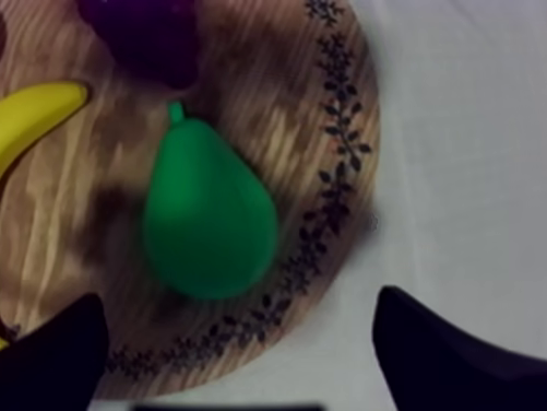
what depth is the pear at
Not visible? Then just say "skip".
Roughly 17.1 cm.
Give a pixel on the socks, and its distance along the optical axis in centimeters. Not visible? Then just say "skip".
skip
